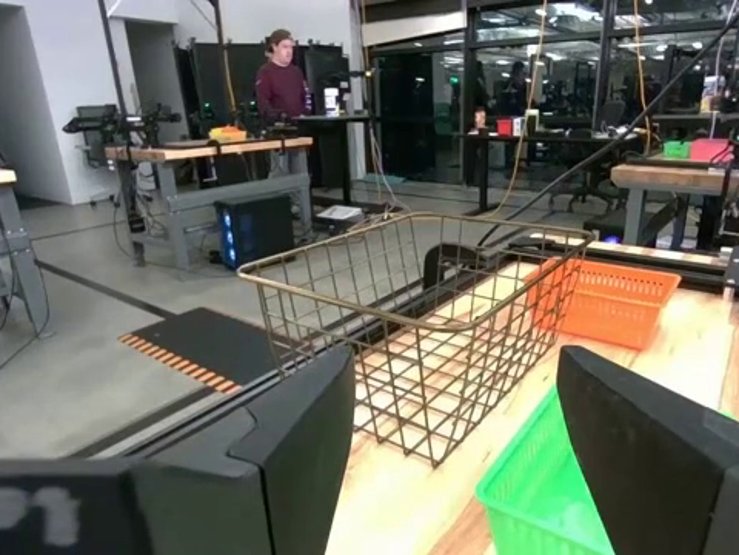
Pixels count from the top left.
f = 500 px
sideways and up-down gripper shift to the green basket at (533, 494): right 6.4 cm, then down 17.9 cm
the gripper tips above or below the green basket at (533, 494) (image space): above
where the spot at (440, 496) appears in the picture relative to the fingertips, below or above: below
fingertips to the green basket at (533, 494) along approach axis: 15.4 cm
